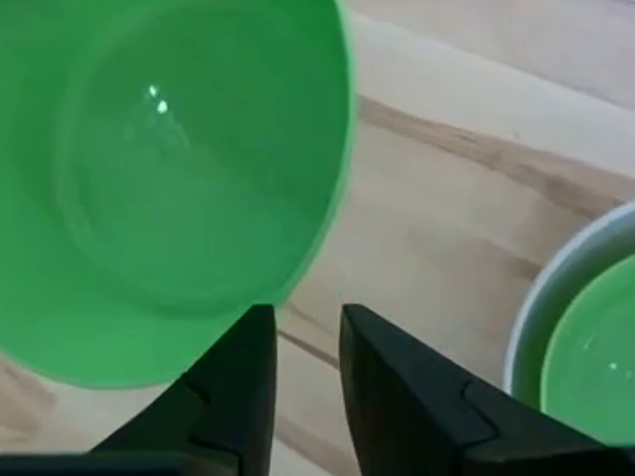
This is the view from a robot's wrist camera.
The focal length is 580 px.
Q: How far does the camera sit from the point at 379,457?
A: The depth is 84mm.
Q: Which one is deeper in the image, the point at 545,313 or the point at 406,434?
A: The point at 545,313 lies farther out.
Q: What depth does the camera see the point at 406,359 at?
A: 81mm from the camera.
